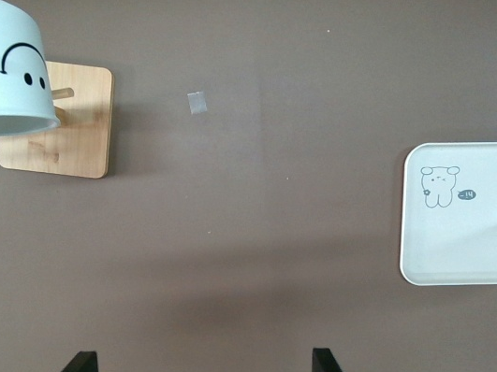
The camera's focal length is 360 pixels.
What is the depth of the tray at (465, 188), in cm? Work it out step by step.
Actual size ≈ 21.8 cm
Edge pixels: (463, 143), (463, 283)
Size in pixels = 283 - 143 = 140 px
Distance = focal length * actual size / size in pixels = 360 * 21.8 / 140 = 56.1 cm
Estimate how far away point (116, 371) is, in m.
0.59
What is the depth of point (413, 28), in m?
0.52
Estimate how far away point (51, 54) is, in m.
0.52
